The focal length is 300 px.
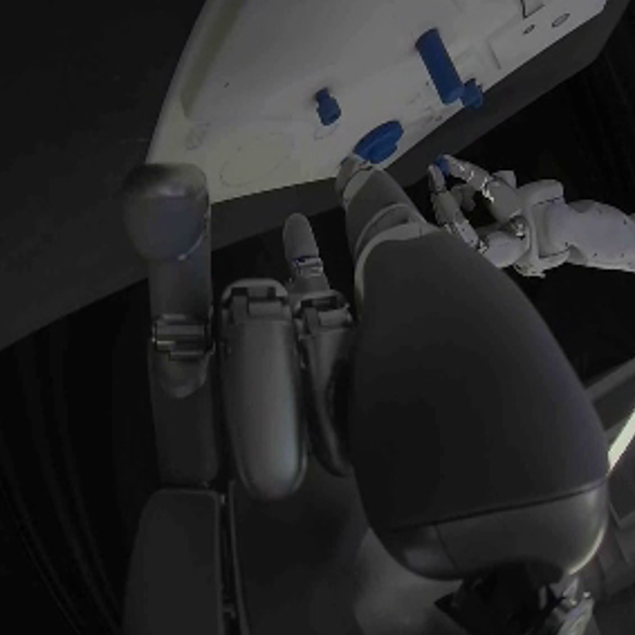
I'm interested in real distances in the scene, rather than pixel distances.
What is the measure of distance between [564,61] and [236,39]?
58.7cm

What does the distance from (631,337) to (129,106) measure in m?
1.76

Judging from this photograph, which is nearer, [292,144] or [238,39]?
[238,39]

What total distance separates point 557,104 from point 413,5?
1.32 m

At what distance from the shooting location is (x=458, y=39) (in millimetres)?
174

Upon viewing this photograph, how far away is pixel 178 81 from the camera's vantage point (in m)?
0.11

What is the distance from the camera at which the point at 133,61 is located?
0.10 m

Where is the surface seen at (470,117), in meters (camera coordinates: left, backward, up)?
(-0.249, -0.413, 0.268)

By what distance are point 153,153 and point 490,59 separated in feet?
0.99

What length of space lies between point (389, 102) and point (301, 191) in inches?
6.97

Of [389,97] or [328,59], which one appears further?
[389,97]

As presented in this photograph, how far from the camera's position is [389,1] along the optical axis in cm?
10.3

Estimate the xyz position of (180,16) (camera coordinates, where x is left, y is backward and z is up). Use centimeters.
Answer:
(5.9, -9.0, 9.0)

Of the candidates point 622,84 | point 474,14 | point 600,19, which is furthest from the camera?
point 622,84

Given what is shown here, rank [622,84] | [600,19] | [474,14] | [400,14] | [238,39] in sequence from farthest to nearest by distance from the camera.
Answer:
[622,84], [600,19], [474,14], [400,14], [238,39]

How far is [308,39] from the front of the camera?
108mm

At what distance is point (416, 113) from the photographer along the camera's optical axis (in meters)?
0.29

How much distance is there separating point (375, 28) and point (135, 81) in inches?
4.52

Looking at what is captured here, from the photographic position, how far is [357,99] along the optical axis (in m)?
0.19

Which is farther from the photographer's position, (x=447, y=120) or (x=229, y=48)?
(x=447, y=120)

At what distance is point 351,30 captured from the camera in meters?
0.11

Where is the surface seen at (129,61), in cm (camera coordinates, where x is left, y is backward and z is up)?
(8.2, -9.5, 7.8)

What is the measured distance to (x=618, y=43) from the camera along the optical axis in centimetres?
61.0
